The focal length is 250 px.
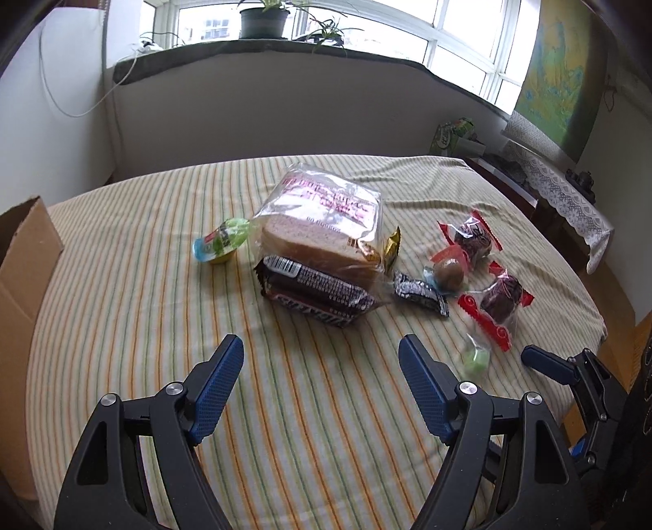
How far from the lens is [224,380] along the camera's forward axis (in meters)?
0.09

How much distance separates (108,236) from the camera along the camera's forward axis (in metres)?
0.17

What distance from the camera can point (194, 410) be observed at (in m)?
0.06

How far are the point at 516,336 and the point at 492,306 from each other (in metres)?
0.05

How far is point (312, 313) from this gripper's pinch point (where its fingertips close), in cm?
1.9

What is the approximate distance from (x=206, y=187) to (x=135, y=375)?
196 millimetres

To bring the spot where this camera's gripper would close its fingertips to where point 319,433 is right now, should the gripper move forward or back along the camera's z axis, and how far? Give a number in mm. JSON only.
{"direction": "back", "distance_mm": 23}

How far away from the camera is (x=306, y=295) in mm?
138

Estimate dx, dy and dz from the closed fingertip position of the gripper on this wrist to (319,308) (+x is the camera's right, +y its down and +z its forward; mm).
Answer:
(-1, -14, 8)

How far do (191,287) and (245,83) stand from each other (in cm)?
61.1

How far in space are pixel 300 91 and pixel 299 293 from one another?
0.66m

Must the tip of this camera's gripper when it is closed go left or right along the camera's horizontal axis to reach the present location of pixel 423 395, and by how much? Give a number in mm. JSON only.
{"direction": "right", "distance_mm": 39}

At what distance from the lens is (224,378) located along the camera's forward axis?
0.290ft

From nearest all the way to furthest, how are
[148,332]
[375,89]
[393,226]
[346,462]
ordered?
1. [346,462]
2. [148,332]
3. [393,226]
4. [375,89]

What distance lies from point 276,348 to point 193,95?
67.1cm

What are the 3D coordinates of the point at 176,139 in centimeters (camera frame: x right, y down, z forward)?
(-40.0, -36.4, 53.9)

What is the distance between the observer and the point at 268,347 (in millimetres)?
136

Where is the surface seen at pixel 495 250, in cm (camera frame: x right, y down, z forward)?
(20.0, -2.4, 23.6)

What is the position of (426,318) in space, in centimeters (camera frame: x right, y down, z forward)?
(7.5, 3.3, 16.5)

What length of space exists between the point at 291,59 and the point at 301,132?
0.752ft

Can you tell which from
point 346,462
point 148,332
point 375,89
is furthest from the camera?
point 375,89

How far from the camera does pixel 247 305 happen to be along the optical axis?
15.3cm

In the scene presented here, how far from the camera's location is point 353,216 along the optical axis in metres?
0.17

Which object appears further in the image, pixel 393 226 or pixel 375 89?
pixel 375 89

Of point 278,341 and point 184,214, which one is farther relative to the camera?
point 184,214

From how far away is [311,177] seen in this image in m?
0.19
